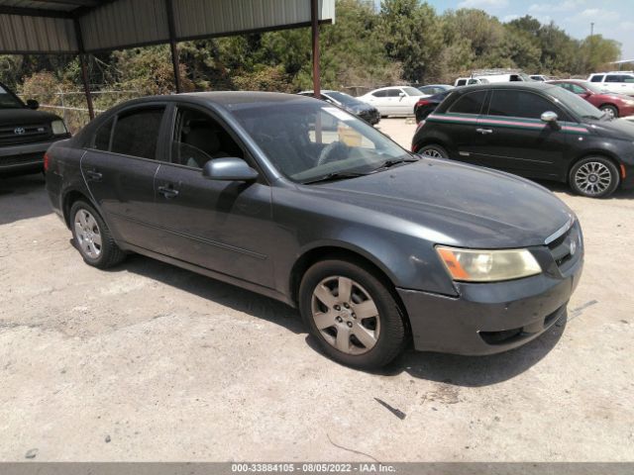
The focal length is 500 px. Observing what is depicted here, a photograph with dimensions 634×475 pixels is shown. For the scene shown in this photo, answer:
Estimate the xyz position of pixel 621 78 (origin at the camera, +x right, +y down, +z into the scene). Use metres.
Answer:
(15.11, -7.89, 24.91)

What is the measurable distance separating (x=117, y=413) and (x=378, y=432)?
1.45 metres

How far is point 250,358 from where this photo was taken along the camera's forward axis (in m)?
3.27

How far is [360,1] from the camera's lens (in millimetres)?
48844

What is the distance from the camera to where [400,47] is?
43688 millimetres

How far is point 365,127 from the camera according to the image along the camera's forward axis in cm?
430

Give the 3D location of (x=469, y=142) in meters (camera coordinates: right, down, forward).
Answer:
(2.36, -1.47, 7.80)

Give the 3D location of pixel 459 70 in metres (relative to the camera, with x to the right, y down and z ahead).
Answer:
(14.43, -16.94, 50.94)

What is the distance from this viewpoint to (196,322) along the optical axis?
12.4ft

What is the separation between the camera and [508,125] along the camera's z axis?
744cm

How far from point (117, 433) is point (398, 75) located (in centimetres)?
4209

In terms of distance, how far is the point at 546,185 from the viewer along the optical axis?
8.06 m

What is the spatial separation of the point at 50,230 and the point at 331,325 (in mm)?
4711

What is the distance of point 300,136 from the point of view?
3.63 metres

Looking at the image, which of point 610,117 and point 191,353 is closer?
point 191,353

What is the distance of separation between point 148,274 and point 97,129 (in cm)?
142

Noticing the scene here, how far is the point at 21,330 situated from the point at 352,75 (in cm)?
3365

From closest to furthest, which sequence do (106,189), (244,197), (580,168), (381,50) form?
(244,197)
(106,189)
(580,168)
(381,50)

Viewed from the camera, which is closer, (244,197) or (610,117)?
(244,197)

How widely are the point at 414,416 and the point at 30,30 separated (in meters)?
13.5

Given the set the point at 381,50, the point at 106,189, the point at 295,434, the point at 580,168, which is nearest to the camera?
the point at 295,434

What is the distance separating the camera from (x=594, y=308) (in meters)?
3.80

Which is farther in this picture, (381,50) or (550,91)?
(381,50)
